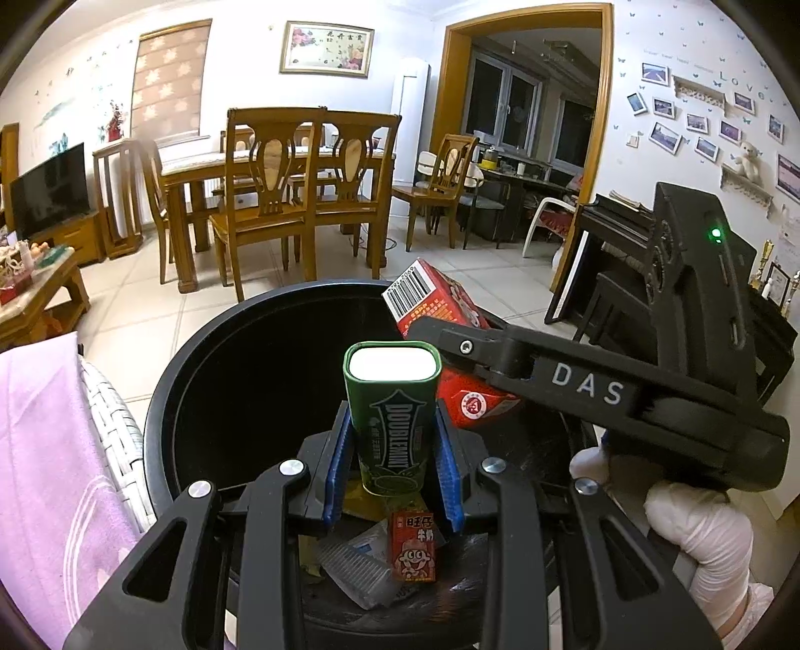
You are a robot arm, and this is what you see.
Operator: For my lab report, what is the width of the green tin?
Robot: 2.9 centimetres
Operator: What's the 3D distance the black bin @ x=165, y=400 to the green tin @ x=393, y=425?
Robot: 13.6 centimetres
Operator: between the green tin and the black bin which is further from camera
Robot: the black bin
